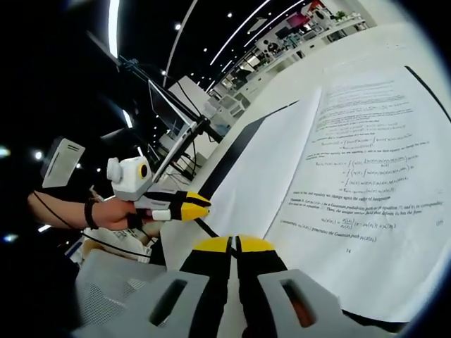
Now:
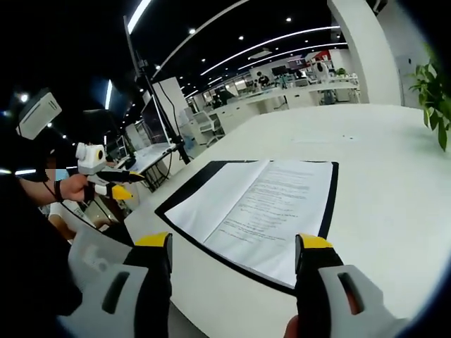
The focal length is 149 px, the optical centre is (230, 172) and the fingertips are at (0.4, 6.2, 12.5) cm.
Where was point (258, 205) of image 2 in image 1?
[345, 145]
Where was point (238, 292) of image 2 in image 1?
out of view
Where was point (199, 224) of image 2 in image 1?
[243, 217]
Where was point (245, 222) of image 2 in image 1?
[336, 188]
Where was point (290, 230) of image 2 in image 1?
[438, 175]
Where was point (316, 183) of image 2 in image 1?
[407, 89]
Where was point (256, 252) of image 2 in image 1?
[394, 263]
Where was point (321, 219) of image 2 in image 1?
out of view
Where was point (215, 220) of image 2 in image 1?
[271, 203]
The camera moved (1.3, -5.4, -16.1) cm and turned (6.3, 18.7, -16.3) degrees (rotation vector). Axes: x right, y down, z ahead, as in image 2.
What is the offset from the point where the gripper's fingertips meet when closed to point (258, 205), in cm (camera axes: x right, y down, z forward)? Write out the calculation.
Match in image 1: (345, 145)
Lens distortion: too large to triangulate
Depth ≈ 29.9 cm
Right of the camera ≈ 5.6 cm
Down from the camera ≈ 6.8 cm
From the fingertips = (right, down, depth) − fingertips = (5.6, 6.8, 29.9) − (0.4, 6.2, 12.5) = (5.2, 0.6, 17.4) cm
Between the fingers? no
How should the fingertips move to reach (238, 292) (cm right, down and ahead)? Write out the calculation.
Match in image 1: out of view, so can't triangulate
Depth ≈ 16.4 cm
Right of the camera ≈ 1.1 cm
Down from the camera ≈ 17.5 cm
From the fingertips = (right, down, depth) − fingertips = (1.1, 17.5, 16.4) − (0.4, 6.2, 12.5) = (0.7, 11.3, 3.9) cm
Between the fingers? no
